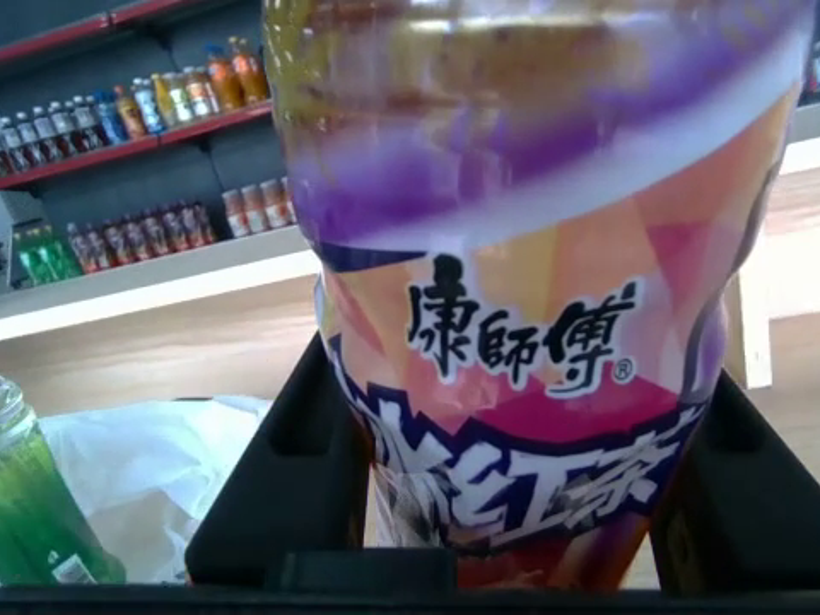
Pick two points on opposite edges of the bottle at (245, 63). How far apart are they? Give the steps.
Physical size ~ 23.5 cm
Endpoints: (237, 38), (258, 101)
Apparent size = sqrt((258 - 237)**2 + (101 - 38)**2) = 66 px
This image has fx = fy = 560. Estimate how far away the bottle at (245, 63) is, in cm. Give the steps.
Depth = focal length * physical size / apparent size = 560 * 23.5 / 66 = 199.4 cm
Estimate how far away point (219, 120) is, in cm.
194.9
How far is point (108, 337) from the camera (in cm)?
62.8
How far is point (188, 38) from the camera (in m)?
1.974
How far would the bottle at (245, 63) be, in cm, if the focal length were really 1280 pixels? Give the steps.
Depth = focal length * physical size / apparent size = 1280 * 23.5 / 66 = 455.8 cm
